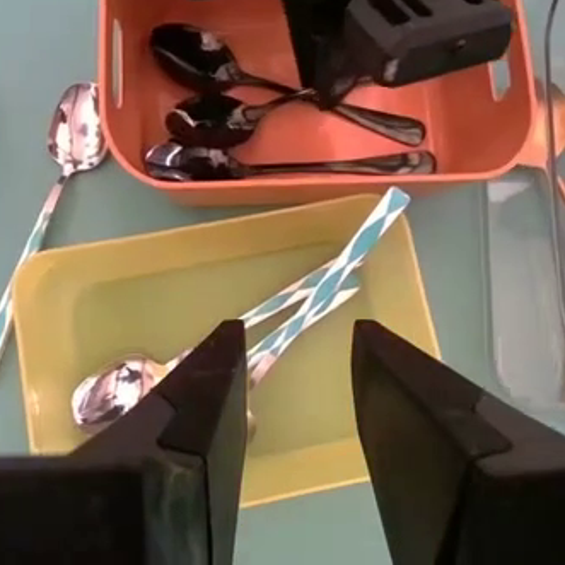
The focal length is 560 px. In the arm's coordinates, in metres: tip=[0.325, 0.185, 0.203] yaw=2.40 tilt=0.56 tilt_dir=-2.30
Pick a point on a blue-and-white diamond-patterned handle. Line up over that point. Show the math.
Blue-and-white diamond-patterned handle: pixel (263, 354)
Spot straight below the gripper: (269, 364)
Error right in the picture ≈ -0.003 m
Error up in the picture ≈ 0.005 m
Picture right, in the arm's axes = (cos(yaw), sin(yaw)) = (cos(2.40), sin(2.40)) = (-0.737, 0.675)
Picture up, in the arm's axes = (-sin(yaw), cos(yaw)) = (-0.675, -0.737)
Move = error right × picture right + error up × picture up = -0.003 × (-0.737, 0.675) + 0.005 × (-0.675, -0.737) = (-0.001, -0.006) m
Goal = tip + move = (0.325, 0.185) + (-0.001, -0.006) = (0.324, 0.179) m
Length of the move = √((-0.001)² + (-0.006)²) = 0.006 m
Lined up already (within 0.02 m)? 0.006 < 0.02, so yes
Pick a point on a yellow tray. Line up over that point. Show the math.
Yellow tray: pixel (127, 294)
Spot straight below the gripper: (269, 364)
Error right in the picture ≈ -0.079 m
Error up in the picture ≈ 0.037 m
Picture right, in the arm's axes = (cos(yaw), sin(yaw)) = (cos(2.40), sin(2.40)) = (-0.737, 0.675)
Picture up, in the arm's axes = (-sin(yaw), cos(yaw)) = (-0.675, -0.737)
Move = error right × picture right + error up × picture up = -0.079 × (-0.737, 0.675) + 0.037 × (-0.675, -0.737) = (0.033, -0.081) m
Goal = tip + move = (0.325, 0.185) + (0.033, -0.081) = (0.358, 0.104) m
Length of the move = √(0.033² + (-0.081)²) = 0.087 m
Lined up already (within 0.02 m)? 0.087 ≥ 0.02, so no
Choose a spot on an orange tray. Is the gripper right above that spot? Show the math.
Orange tray: pixel (477, 118)
Spot straight below the gripper: (269, 364)
Error right in the picture ≈ 0.111 m
Error up in the picture ≈ 0.130 m
Picture right, in the arm's axes = (cos(yaw), sin(yaw)) = (cos(2.40), sin(2.40)) = (-0.737, 0.675)
Picture up, in the arm's axes = (-sin(yaw), cos(yaw)) = (-0.675, -0.737)
Move = error right × picture right + error up × picture up = 0.111 × (-0.737, 0.675) + 0.130 × (-0.675, -0.737) = (-0.170, -0.021) m
Goal = tip + move = (0.325, 0.185) + (-0.170, -0.021) = (0.155, 0.164) m
Length of the move = √((-0.170)² + (-0.021)²) = 0.171 m
Lined up (within 0.02 m)? 0.171 ≥ 0.02, so no
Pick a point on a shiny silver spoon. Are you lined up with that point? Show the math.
Shiny silver spoon: pixel (74, 139)
Spot straight below the gripper: (269, 364)
Error right in the picture ≈ -0.111 m
Error up in the picture ≈ 0.125 m
Picture right, in the arm's axes = (cos(yaw), sin(yaw)) = (cos(2.40), sin(2.40)) = (-0.737, 0.675)
Picture up, in the arm's axes = (-sin(yaw), cos(yaw)) = (-0.675, -0.737)
Move = error right × picture right + error up × picture up = -0.111 × (-0.737, 0.675) + 0.125 × (-0.675, -0.737) = (-0.003, -0.167) m
Goal = tip + move = (0.325, 0.185) + (-0.003, -0.167) = (0.322, 0.018) m
Length of the move = √((-0.003)² + (-0.167)²) = 0.167 m
Lined up (within 0.02 m)? 0.167 ≥ 0.02, so no
